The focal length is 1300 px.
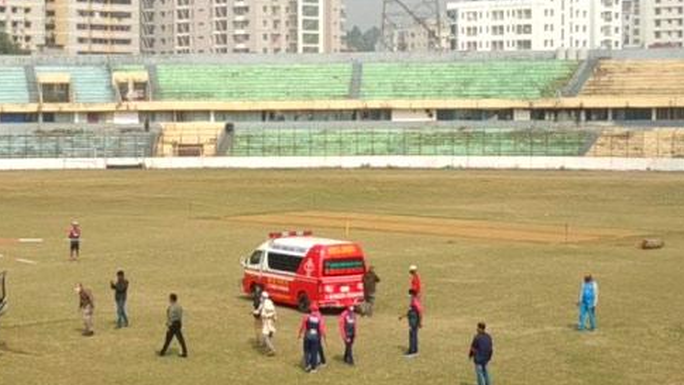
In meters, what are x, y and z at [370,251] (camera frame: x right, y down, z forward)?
(1.03, 2.17, 47.67)

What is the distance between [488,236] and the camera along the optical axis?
2076 inches

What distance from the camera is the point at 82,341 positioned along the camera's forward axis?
101 feet

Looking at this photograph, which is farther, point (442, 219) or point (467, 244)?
point (442, 219)

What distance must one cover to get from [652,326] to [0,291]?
15877mm

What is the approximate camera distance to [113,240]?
5098 cm

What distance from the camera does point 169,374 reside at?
27324mm

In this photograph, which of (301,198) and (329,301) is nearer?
(329,301)

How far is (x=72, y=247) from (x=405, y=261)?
11.6 m

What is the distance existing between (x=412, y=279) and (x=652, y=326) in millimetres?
6090

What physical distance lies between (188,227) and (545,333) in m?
27.5

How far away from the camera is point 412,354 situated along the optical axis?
29.1m

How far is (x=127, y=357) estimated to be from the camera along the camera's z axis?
95.3ft

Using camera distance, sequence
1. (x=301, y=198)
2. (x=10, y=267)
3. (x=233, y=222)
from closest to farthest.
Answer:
(x=10, y=267) < (x=233, y=222) < (x=301, y=198)

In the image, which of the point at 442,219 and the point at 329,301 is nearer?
the point at 329,301

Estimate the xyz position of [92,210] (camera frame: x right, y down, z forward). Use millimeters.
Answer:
(-12433, 915, 64598)

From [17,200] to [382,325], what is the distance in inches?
1648

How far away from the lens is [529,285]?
39.1 meters

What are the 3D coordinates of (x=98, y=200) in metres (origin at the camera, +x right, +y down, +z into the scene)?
(-13.34, 0.46, 70.90)

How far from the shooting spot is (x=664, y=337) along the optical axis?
31.0m

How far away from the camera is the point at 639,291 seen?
38.2 meters

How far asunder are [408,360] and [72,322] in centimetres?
954

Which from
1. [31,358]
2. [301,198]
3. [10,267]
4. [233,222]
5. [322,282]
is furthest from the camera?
[301,198]
